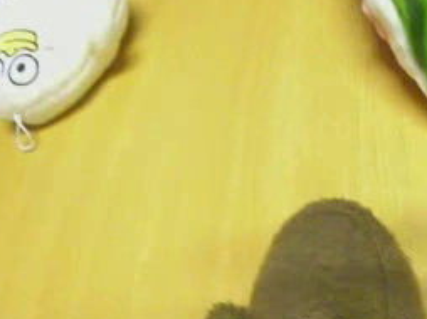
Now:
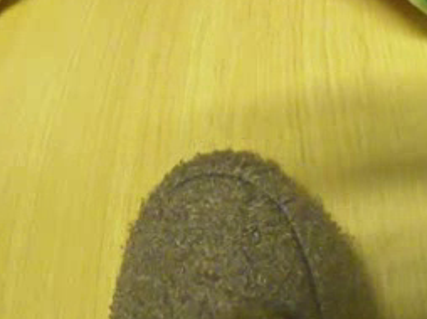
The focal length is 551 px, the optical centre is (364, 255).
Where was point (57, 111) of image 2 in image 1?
[169, 170]
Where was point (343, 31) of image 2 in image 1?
[388, 126]
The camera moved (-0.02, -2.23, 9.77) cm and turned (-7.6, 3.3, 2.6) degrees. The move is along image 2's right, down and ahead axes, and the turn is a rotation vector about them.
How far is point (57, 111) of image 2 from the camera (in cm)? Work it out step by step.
In image 1: (169, 170)
Lens distortion: too large to triangulate
Depth ≈ 25.5 cm
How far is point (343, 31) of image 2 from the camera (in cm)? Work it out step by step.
In image 1: (388, 126)
Lens distortion: too large to triangulate
Depth ≈ 23.8 cm
